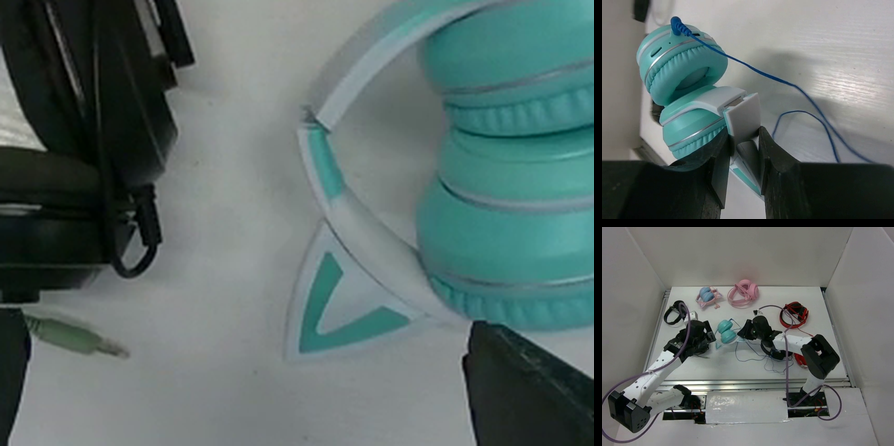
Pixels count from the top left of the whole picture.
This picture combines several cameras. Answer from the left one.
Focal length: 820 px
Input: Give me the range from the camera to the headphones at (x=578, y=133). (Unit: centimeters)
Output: 21.8 cm.
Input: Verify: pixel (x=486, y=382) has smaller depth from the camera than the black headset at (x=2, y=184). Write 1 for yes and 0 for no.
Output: 1
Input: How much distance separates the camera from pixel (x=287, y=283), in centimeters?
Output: 32.4 cm.
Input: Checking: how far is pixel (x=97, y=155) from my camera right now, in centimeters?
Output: 23.7 cm.
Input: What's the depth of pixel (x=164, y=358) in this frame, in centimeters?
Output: 31.2 cm.
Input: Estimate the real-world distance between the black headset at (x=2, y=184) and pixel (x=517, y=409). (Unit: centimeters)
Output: 16.2 cm.
